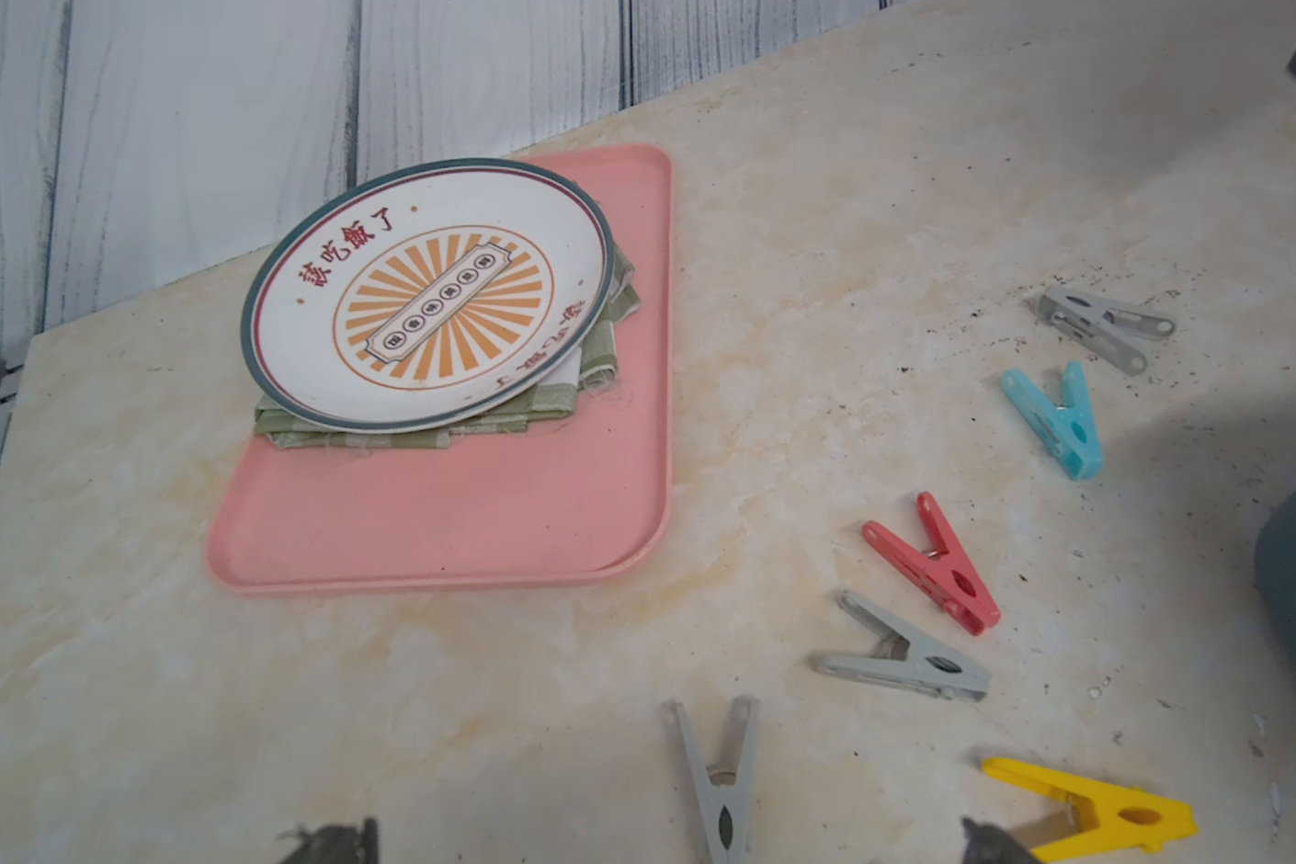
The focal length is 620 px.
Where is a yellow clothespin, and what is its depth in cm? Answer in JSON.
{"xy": [1128, 818], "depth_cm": 19.1}
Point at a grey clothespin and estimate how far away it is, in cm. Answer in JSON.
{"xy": [1091, 316], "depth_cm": 29.4}
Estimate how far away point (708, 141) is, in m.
0.42
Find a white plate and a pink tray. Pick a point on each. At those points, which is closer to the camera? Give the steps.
White plate: pixel (429, 293), depth ≈ 34.5 cm
Pink tray: pixel (534, 508), depth ≈ 28.0 cm
Compare the depths: 28.0 < 34.5
Closer to the camera: pink tray
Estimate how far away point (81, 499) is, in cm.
32.8
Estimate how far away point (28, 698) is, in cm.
27.0
